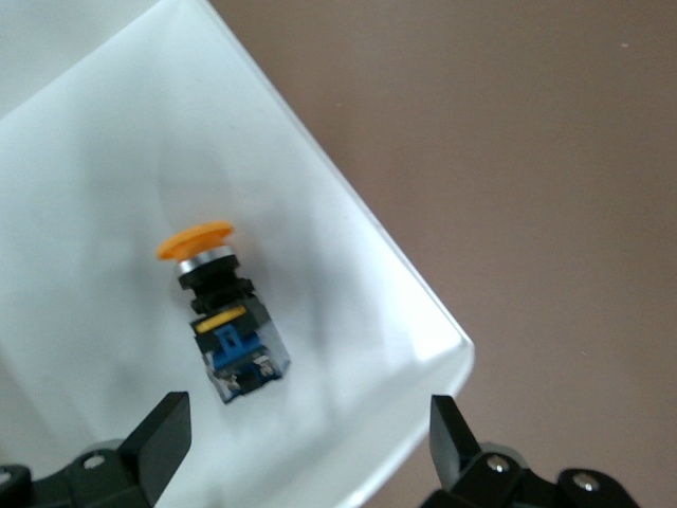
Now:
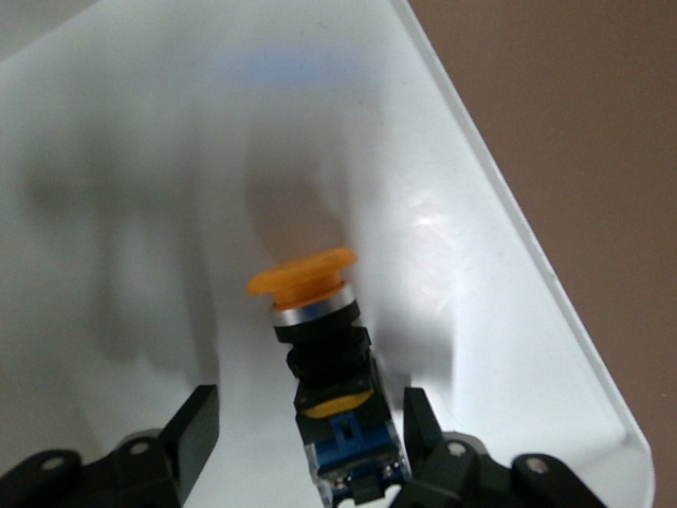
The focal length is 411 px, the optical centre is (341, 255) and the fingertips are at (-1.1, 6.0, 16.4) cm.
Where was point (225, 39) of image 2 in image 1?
[139, 97]
